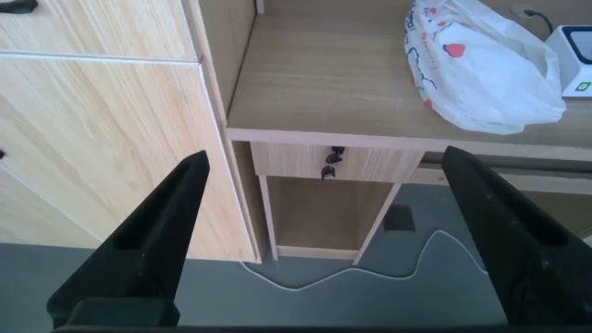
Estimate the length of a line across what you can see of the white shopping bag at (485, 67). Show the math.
Physical size ≈ 24.4 cm
Opposite edges: (410, 67), (559, 67)
Size in the image = 559 - 410 = 149 px
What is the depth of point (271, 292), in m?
1.02
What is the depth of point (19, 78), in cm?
41.4
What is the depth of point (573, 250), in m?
0.08
